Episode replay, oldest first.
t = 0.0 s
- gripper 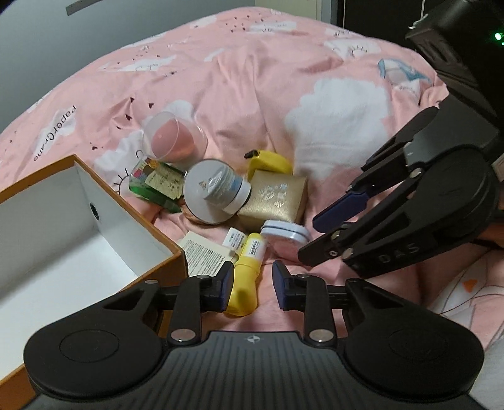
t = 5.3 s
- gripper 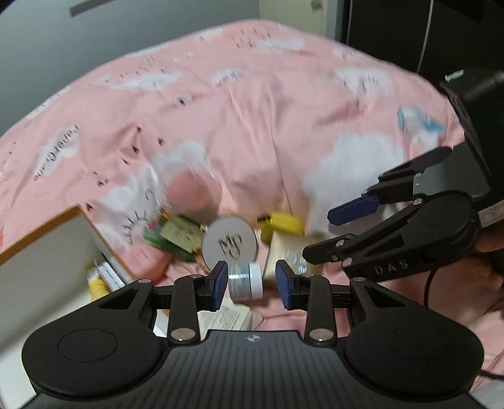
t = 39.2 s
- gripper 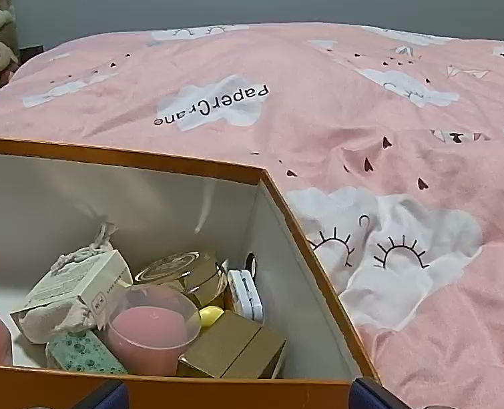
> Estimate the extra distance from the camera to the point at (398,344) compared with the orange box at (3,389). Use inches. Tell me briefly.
Just about 7.1in.
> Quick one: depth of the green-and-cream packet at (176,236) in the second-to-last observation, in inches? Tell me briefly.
Somewhere near 10.6in.
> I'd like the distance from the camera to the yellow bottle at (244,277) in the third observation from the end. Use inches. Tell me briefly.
About 8.2in.
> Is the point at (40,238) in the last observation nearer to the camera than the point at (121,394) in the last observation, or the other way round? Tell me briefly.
I'd say the point at (121,394) in the last observation.
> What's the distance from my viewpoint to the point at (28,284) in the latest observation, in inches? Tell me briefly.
14.2in, roughly.
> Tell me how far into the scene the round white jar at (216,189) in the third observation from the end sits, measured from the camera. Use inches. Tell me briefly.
Looks like 8.7in.
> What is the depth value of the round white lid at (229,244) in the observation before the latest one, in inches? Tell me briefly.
10.5in or so.
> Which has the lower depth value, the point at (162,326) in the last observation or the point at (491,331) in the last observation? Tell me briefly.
It's the point at (162,326) in the last observation.
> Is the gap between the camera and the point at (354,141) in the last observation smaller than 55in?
yes
